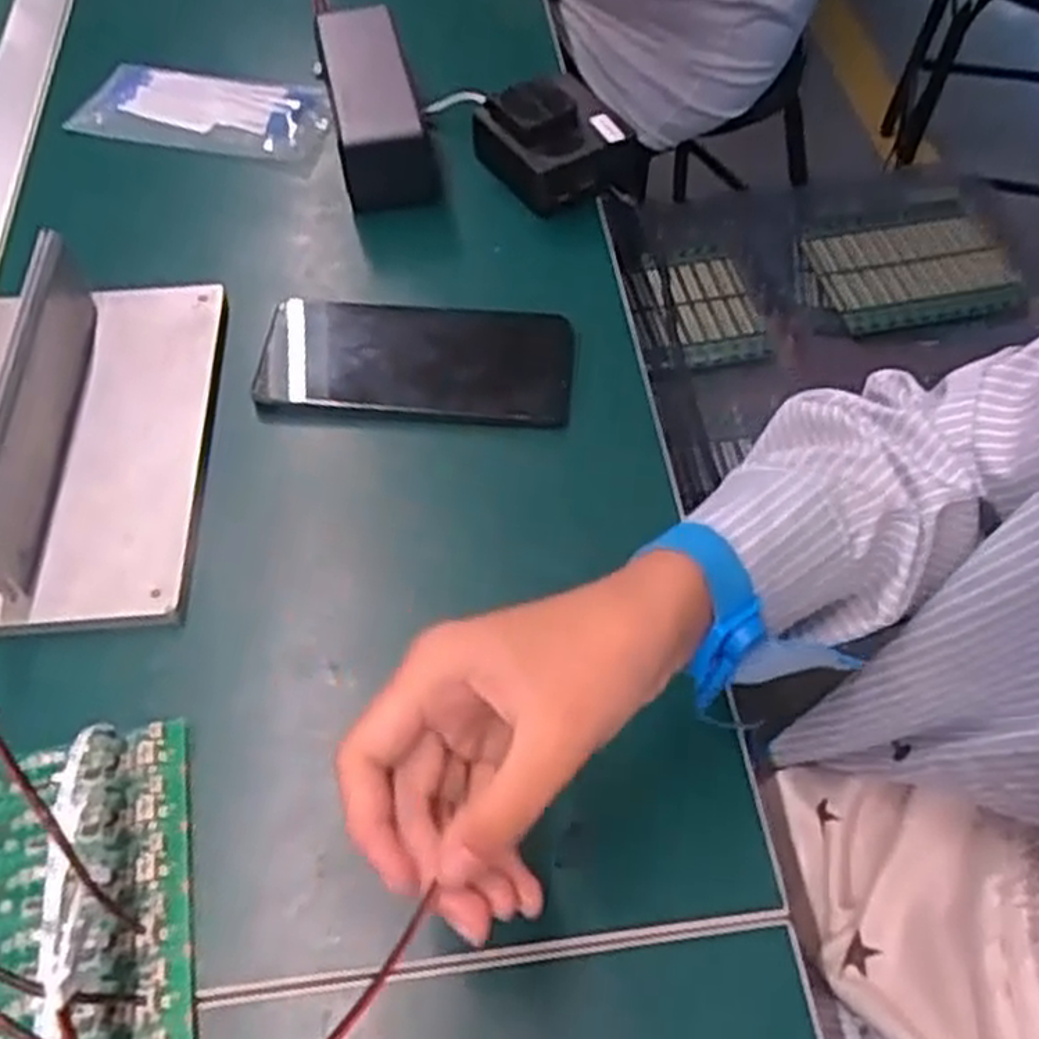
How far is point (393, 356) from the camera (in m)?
0.520
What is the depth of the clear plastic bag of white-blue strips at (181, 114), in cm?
68.0
